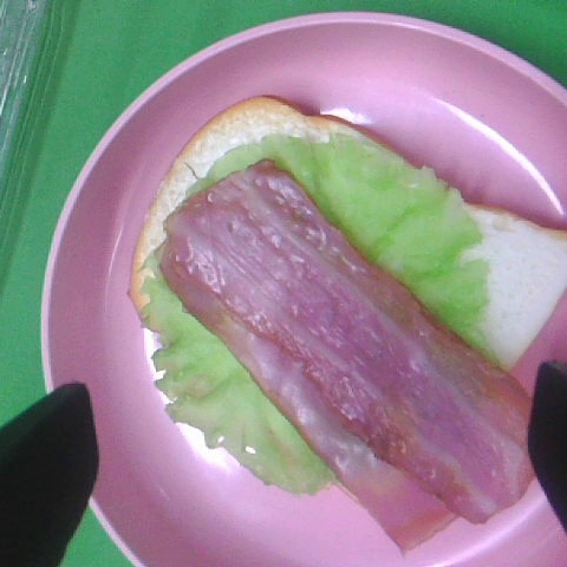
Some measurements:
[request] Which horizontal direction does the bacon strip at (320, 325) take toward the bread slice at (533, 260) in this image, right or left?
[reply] right
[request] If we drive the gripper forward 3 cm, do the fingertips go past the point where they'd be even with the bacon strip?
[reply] nope
